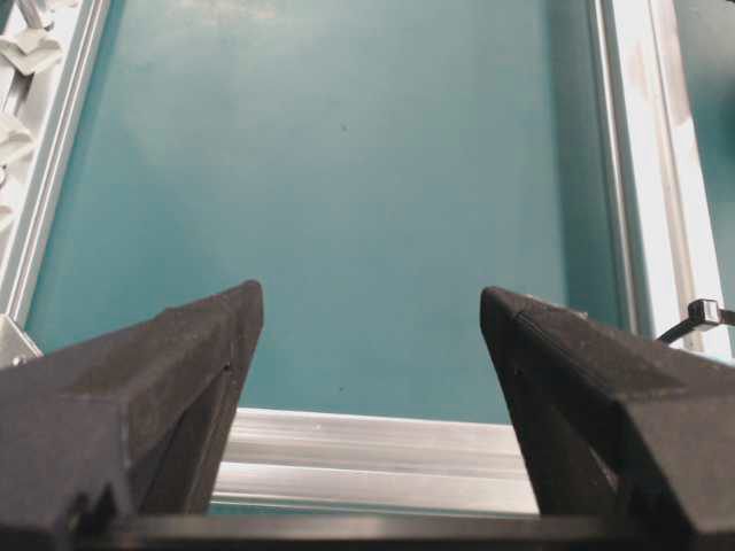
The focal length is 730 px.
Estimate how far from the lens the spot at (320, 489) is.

24.2 cm

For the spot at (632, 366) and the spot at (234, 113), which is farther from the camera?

the spot at (234, 113)

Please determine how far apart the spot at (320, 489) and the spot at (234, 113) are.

17.9 cm

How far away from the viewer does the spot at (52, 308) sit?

29.1 cm

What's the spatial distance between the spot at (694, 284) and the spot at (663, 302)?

1.5 cm

